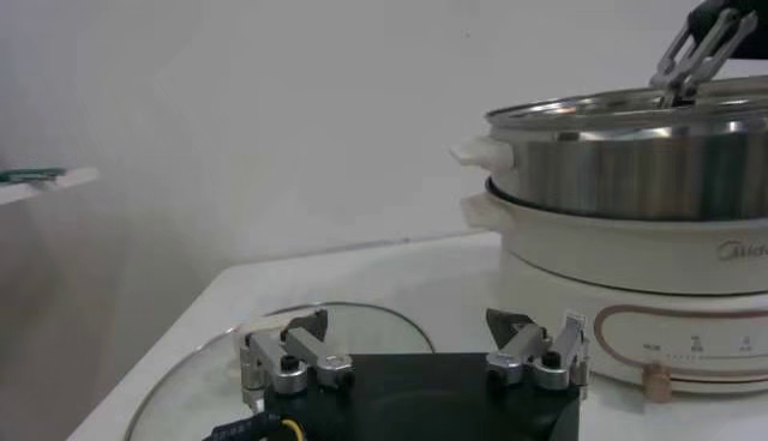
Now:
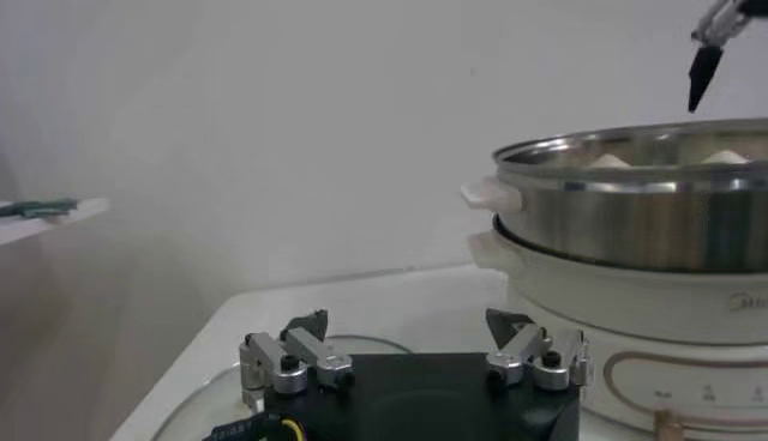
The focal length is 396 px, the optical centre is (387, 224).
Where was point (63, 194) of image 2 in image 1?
[53, 164]
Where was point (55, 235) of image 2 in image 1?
[45, 204]
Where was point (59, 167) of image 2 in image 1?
[46, 136]
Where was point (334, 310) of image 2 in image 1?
[327, 280]
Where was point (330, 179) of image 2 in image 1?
[323, 148]
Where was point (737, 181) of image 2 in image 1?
[733, 123]
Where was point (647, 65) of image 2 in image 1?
[647, 30]
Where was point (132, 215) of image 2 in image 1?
[123, 186]
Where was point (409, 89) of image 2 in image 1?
[403, 55]
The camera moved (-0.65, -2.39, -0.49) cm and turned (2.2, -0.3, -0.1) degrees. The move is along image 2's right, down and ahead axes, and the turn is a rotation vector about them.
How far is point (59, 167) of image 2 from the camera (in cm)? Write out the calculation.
Same point in image 1: (46, 136)
Lens distortion: small
With the camera's turn undone = (46, 136) rotated by (-2.2, 0.3, 0.1) degrees = (52, 152)
Parallax in y = 152 - 167 = -15 px
Pixels from centre = 152 - 224 = -72 px
Depth = (focal length * move down - pixels from centre * move ahead) / parallax = (396 * (-2.39) - (-72) * (-0.49)) / (-15) = (-946.44 - 35.28) / (-15) = -981.72 / (-15) = 65.4 cm
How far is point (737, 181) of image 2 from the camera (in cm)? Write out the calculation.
Same point in image 1: (733, 123)
Lens distortion: small
With the camera's turn undone = (733, 123) rotated by (-2.2, 0.3, 0.1) degrees = (734, 139)
Parallax in y = 139 - 181 = -42 px
Pixels from centre = 139 - 224 = -85 px
Depth = (focal length * move down - pixels from centre * move ahead) / parallax = (396 * (-2.39) - (-85) * (-0.49)) / (-42) = (-946.44 - 41.65) / (-42) = -988.09 / (-42) = 23.5 cm
